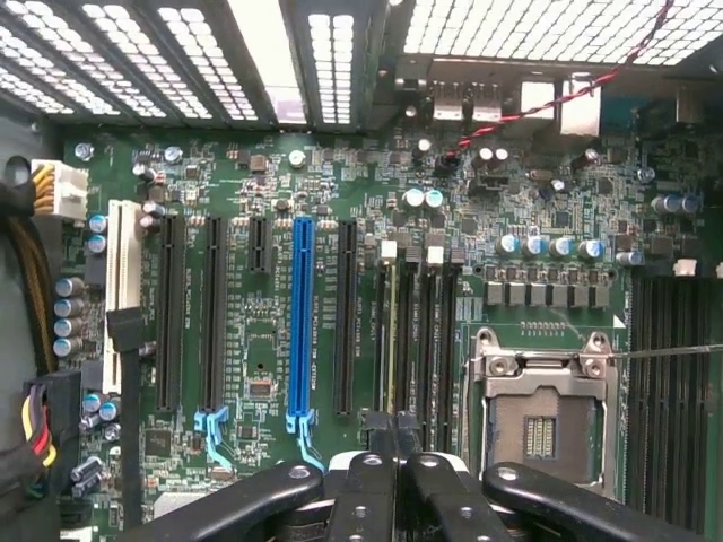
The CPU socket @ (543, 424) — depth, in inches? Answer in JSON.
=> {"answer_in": 8.3}
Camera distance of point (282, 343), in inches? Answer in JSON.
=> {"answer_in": 8.3}
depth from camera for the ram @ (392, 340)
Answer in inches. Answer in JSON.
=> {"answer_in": 8.3}
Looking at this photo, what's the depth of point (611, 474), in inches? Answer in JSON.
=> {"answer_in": 8.4}
